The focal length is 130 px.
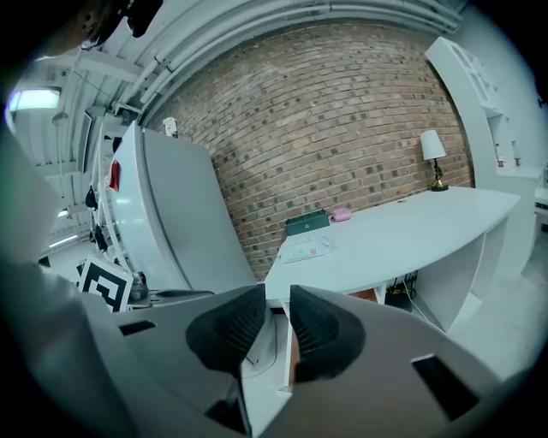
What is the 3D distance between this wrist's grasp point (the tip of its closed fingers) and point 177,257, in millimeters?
573

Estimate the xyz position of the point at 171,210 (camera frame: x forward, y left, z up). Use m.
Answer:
(0.503, 0.485, 0.046)

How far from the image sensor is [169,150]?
0.528 meters

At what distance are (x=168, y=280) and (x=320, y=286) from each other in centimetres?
60.6

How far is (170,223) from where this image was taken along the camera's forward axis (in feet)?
1.590

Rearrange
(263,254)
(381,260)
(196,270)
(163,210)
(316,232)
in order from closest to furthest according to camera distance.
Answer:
(381,260) → (163,210) → (196,270) → (316,232) → (263,254)

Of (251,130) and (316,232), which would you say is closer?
(316,232)

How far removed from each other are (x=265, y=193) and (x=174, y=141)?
67.1cm

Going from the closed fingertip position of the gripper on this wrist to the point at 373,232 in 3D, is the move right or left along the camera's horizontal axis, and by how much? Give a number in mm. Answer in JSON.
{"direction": "right", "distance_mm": 410}

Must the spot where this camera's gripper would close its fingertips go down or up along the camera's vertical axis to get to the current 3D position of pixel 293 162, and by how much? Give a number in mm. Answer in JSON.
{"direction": "up", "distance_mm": 436}

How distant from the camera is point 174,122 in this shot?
0.570 meters

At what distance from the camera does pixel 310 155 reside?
2.585 ft

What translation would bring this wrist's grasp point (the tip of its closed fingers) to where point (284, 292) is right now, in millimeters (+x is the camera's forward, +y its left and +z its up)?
(230, -30, -151)

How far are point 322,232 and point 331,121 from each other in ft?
2.400

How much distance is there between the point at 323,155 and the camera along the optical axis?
77.0 cm

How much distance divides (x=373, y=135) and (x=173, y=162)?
48.50 inches

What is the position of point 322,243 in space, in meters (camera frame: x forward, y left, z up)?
(0.432, -0.159, -0.082)

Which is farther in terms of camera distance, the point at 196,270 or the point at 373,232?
the point at 196,270

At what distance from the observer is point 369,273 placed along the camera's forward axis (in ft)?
0.921

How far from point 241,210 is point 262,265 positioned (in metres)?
0.490

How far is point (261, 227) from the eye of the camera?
0.979 m

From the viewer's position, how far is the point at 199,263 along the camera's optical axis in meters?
0.580

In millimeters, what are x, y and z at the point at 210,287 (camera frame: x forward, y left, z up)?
(589, 346, -351)

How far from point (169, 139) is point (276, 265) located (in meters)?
0.858

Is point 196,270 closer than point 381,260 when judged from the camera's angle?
No

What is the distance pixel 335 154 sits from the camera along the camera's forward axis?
0.751 metres

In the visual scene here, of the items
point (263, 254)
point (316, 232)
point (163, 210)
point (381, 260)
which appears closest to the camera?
point (381, 260)
